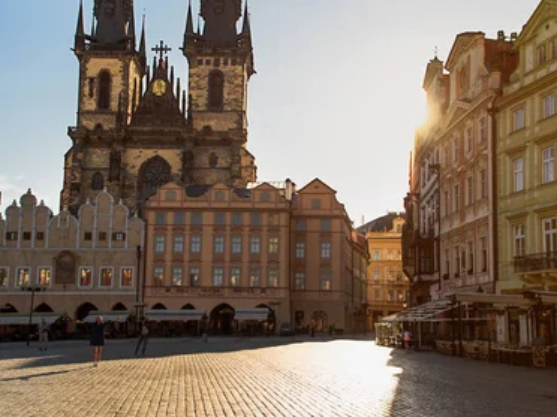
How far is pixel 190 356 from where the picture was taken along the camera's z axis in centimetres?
3741

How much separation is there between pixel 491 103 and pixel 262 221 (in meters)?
40.2

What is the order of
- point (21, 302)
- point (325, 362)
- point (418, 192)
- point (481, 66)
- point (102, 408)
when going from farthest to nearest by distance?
1. point (21, 302)
2. point (418, 192)
3. point (481, 66)
4. point (325, 362)
5. point (102, 408)

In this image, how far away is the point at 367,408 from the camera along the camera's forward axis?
52.2 ft

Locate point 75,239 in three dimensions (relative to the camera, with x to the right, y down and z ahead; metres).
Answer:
(-16.74, 2.61, 76.30)

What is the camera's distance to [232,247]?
78028 mm

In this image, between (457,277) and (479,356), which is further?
(457,277)

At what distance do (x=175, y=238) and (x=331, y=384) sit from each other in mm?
57209

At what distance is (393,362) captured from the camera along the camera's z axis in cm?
3191

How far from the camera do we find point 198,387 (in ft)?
67.3

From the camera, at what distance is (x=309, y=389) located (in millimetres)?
20329

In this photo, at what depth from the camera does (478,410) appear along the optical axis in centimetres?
1580

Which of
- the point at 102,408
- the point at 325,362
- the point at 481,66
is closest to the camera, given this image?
the point at 102,408

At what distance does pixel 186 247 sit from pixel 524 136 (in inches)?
1750

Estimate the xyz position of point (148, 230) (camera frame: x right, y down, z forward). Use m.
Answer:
(-10.86, 1.89, 77.89)

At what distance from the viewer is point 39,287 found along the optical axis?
7283 centimetres

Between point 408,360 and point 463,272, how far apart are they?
39.5ft

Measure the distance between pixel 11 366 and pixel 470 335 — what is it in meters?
23.6

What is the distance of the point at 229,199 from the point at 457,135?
35093 millimetres

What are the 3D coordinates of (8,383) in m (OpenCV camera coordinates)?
(-6.10, 3.96, 20.87)

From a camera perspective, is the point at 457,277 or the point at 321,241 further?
the point at 321,241

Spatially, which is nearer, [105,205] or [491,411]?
[491,411]

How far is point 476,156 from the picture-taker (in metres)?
42.0
